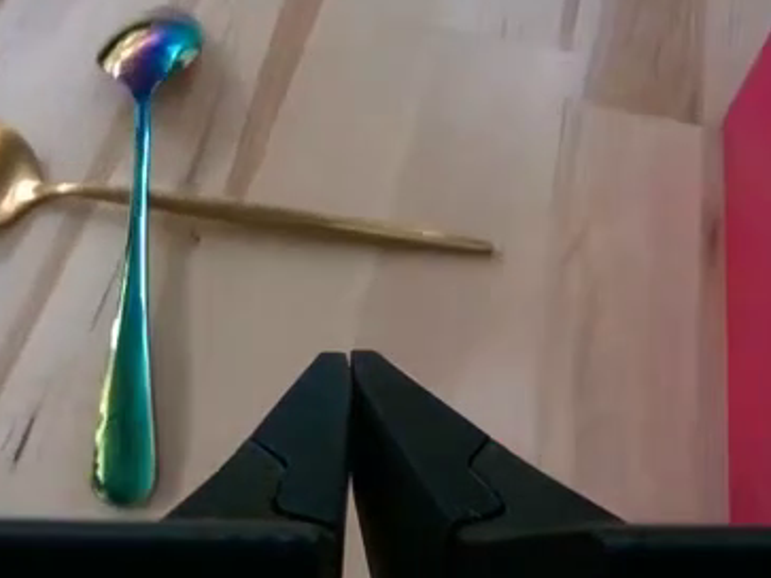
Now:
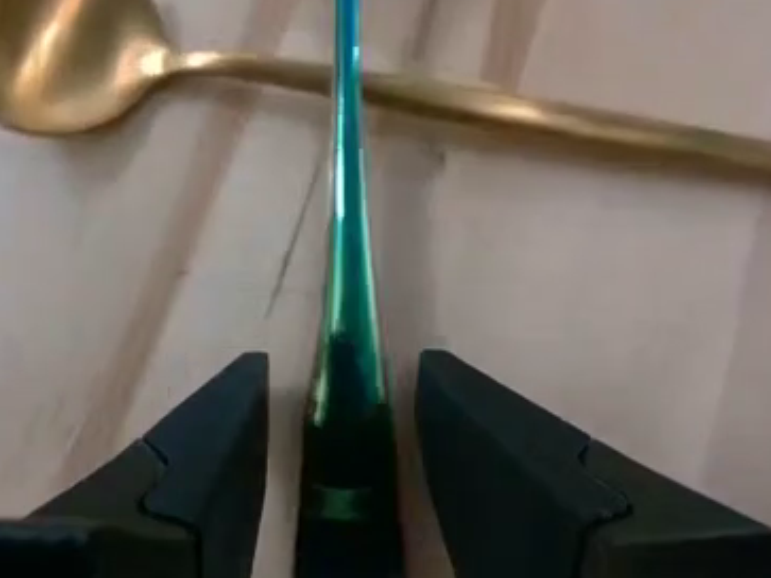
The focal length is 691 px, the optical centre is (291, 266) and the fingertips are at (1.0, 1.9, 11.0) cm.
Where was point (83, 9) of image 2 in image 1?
out of view
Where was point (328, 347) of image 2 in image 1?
[114, 354]
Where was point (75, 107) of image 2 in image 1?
out of view
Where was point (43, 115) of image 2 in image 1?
out of view
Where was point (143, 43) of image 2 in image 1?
[27, 179]
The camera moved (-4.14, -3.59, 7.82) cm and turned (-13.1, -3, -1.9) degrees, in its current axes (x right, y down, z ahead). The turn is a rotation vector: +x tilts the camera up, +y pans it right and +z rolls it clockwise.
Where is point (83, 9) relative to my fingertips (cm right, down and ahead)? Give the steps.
Match in image 1: out of view, so can't triangulate
Depth ~ 11.9 cm
Right of the camera = (x - centre x) * depth / focal length = (83 - 291) * 11.9 / 691 = -3.6 cm
Down from the camera = (y - centre y) * depth / focal length = (9 - 266) * 11.9 / 691 = -4.4 cm
From the fingertips = (right, down, depth) - fingertips = (-3.6, -4.4, 11.9) - (1.0, 1.9, 11.0) = (-4.6, -6.3, 0.9) cm
Between the fingers? no
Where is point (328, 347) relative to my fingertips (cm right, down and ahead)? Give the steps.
Match in image 1: (114, 354)
Lens distortion: small
Without the rotation = (114, 354) rotated by (13.1, 3, 1.9) degrees = (152, 190)
Disparity in x = 152 - 328 = -176 px
Pixels from centre = 152 - 291 = -139 px
Depth = (focal length * move right - pixels from centre * move ahead) / disparity = (691 * (-4.14) - (-139) * 7.82) / (-176) = (-2860.74 - (-1086.98)) / (-176) = -1773.76 / (-176) = 10.1 cm
Right of the camera = (x - centre x) * depth / focal length = (328 - 291) * 10.1 / 691 = 0.5 cm
Down from the camera = (y - centre y) * depth / focal length = (347 - 266) * 10.1 / 691 = 1.2 cm
From the fingertips = (right, down, depth) - fingertips = (0.5, 1.2, 10.1) - (1.0, 1.9, 11.0) = (-0.5, -0.7, -0.9) cm
Between the fingers? yes
